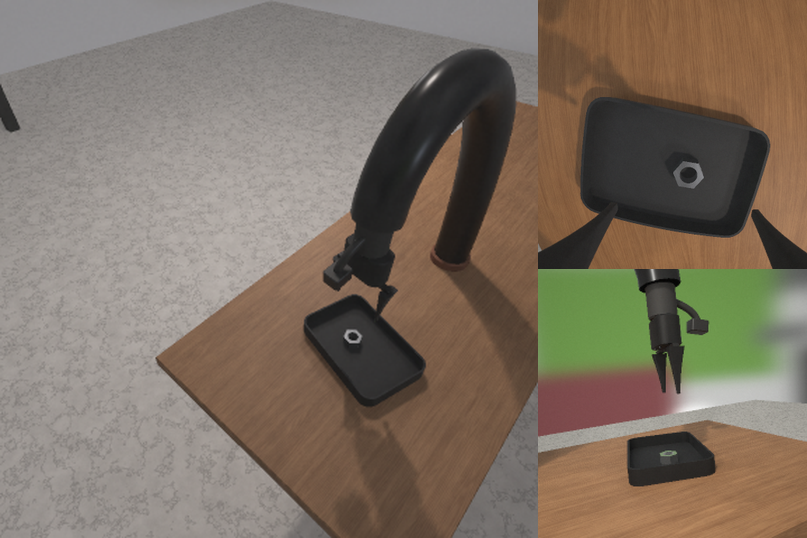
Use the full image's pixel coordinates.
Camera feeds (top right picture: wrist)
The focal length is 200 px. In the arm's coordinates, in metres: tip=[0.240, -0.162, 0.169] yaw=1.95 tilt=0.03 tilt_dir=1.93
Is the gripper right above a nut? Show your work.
Nut: at (691, 180)
Where the gripper would land: (684, 156)
Gap right in the image: about 0.010 m
Gap up in the image: about -0.027 m
Image right, in the arm's axes = (cos(yaw), sin(yaw)) = (cos(1.95), sin(1.95)) = (-0.370, 0.929)
Image up, in the arm's axes = (-sin(yaw), cos(yaw)) = (-0.929, -0.370)
Move = gap right * image right + gap up * image up = 0.010 * (-0.370, 0.929) + (-0.027) * (-0.929, -0.370) = (0.021, 0.019) m
Goal = tip + move = (0.240, -0.162) + (0.021, 0.019) = (0.261, -0.143) m
Distance to move = sqrt(0.021^2 + 0.019^2) = 0.028 m
Lined up (within 0.02 m)? 0.028 >= 0.02, so no
